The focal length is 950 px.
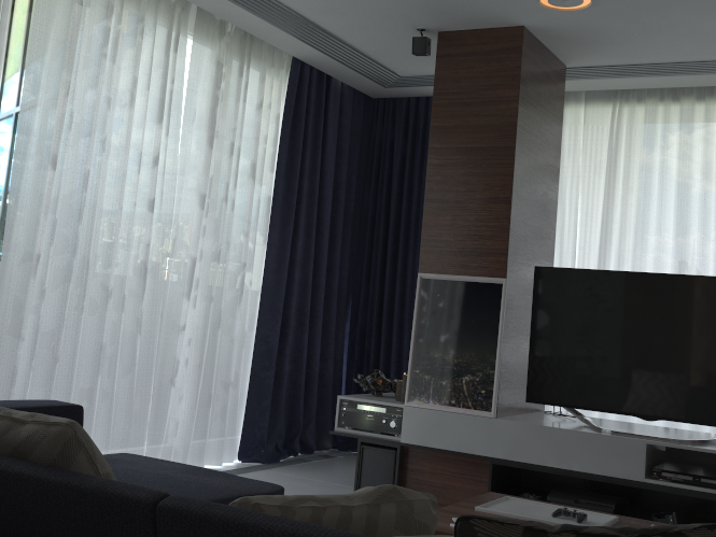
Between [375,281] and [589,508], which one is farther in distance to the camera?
[375,281]

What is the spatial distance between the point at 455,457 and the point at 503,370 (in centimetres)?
51

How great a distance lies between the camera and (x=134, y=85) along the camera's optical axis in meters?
4.75

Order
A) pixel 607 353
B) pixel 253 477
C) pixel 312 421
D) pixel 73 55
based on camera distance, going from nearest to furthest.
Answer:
pixel 73 55, pixel 607 353, pixel 253 477, pixel 312 421

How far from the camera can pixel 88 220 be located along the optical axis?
4.60 meters

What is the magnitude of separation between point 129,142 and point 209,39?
0.96m

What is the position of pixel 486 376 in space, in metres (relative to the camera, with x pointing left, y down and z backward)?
(-0.65, 0.54, -4.88)

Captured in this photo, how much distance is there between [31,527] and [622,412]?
347cm

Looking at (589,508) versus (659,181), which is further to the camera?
(659,181)

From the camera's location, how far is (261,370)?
5964 mm

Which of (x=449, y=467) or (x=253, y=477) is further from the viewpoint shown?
(x=253, y=477)

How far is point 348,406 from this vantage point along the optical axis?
17.4ft

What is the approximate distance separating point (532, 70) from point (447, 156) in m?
0.66

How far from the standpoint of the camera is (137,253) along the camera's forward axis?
4.92 metres

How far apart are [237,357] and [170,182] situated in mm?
1244

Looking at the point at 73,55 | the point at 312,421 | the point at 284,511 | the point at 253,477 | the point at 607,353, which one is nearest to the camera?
the point at 284,511

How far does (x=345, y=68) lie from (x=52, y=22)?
7.54 ft

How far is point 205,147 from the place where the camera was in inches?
209

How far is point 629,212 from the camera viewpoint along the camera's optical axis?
242 inches

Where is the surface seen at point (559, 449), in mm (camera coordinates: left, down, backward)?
(-964, 861, -4652)

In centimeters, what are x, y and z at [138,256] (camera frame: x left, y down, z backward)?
(114, -6, -492)

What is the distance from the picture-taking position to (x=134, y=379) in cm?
492

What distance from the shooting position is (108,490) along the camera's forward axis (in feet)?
5.70
